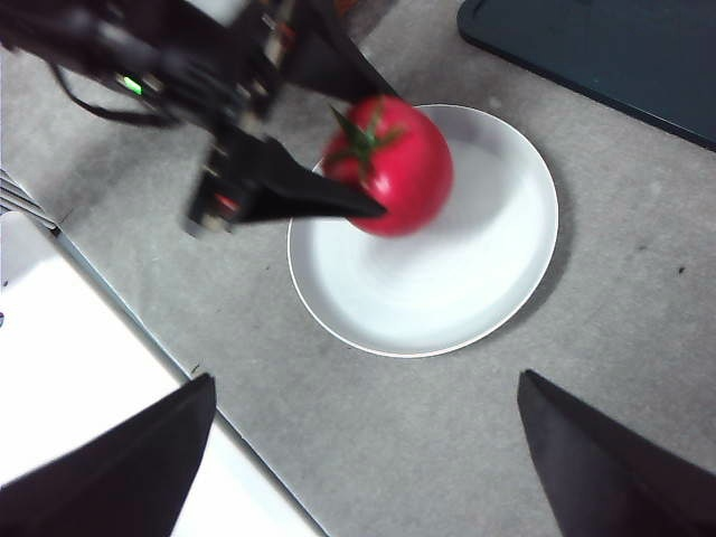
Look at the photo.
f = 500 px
side shift to align with the tomato @ (392, 168):
Right 13 millimetres.
distance, fingertips to the plate @ (492, 281):
219 millimetres.
tool tip to the tomato @ (392, 168) along axis:
174 millimetres.
